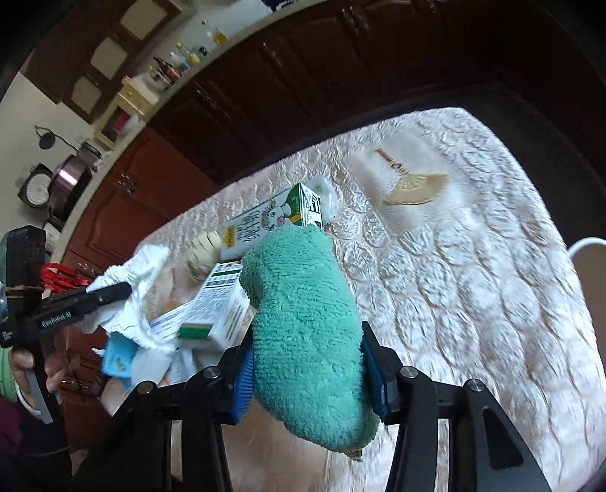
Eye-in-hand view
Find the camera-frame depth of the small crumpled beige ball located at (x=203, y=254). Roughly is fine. Around 0.29 metres
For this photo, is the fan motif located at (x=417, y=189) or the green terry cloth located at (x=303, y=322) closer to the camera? The green terry cloth
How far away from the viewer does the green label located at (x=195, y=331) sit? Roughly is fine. Around 0.18 metres
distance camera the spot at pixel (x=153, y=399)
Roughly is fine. Around 0.06 metres
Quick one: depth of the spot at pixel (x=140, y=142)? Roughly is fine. Around 0.86 metres
